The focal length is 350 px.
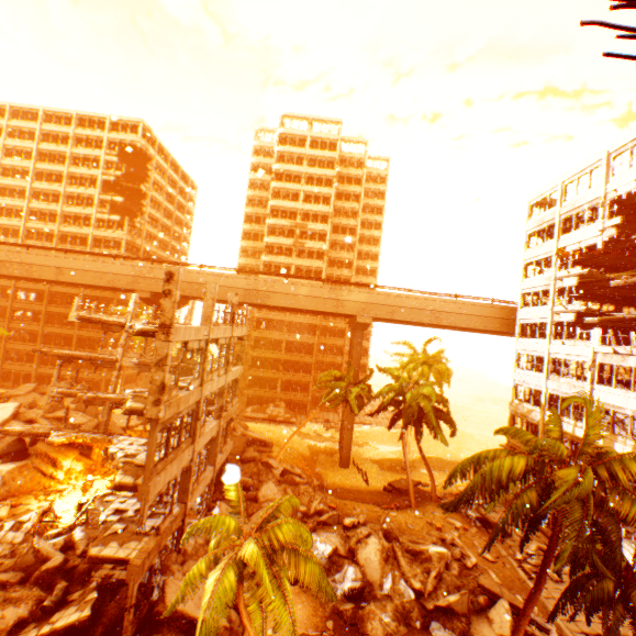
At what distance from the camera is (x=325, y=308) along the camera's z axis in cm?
3801

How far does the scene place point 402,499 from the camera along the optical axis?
3354cm

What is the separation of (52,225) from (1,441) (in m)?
37.1

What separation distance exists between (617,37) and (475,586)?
87.6 ft

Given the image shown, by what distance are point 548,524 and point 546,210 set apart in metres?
27.6

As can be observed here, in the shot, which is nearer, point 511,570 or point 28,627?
point 28,627

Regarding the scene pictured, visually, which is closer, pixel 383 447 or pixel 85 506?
pixel 85 506

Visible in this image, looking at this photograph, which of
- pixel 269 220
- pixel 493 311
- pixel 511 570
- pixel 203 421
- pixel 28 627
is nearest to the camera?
pixel 28 627

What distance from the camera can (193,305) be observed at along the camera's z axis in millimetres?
31048

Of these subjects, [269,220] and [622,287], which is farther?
[269,220]

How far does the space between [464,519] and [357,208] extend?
158ft

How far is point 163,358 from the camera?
13904 millimetres

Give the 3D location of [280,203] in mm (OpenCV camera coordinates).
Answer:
(-5930, -18266, 55777)

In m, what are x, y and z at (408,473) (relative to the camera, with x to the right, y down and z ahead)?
(7.90, 13.61, 30.89)

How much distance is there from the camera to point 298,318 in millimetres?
55225

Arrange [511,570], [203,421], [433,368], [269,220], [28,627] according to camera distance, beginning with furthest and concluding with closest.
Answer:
[269,220] → [433,368] → [511,570] → [203,421] → [28,627]

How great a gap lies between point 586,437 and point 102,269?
42.3 meters

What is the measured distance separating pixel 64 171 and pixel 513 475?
6702 centimetres

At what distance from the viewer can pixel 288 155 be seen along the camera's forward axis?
5630 centimetres

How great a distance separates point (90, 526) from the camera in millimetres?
20316

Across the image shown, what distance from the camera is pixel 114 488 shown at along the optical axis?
14.0m

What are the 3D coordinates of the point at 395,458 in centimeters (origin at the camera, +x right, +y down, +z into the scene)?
(947, 1698, 4276)

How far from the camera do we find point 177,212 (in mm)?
69434
